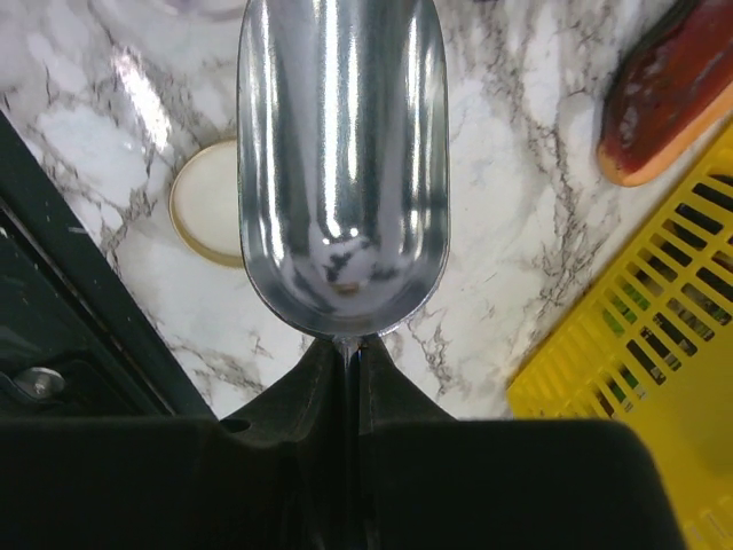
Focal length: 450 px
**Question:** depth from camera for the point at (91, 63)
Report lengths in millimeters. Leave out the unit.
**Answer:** 213

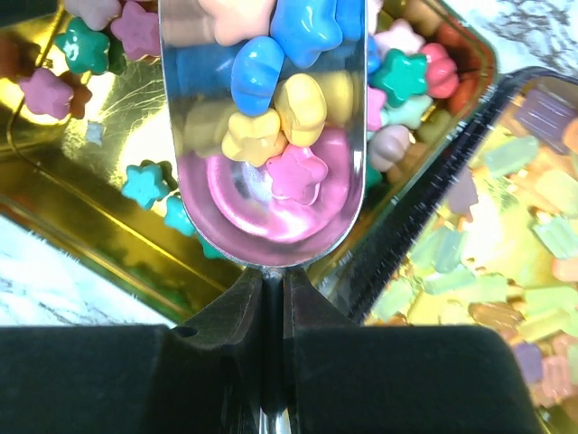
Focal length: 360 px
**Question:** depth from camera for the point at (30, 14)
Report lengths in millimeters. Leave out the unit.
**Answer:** 145

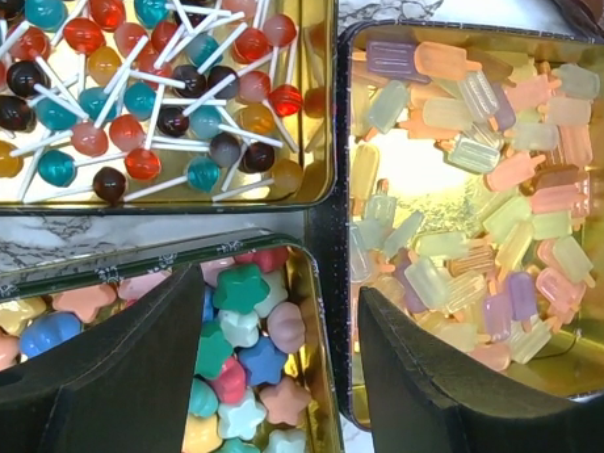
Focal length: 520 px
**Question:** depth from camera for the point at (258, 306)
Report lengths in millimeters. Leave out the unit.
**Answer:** 228

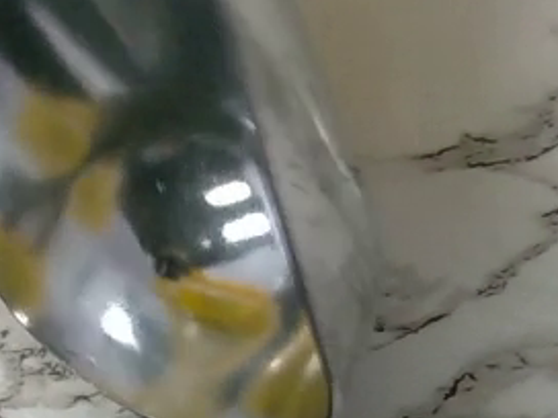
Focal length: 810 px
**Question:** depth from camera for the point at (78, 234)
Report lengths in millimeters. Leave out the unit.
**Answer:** 106

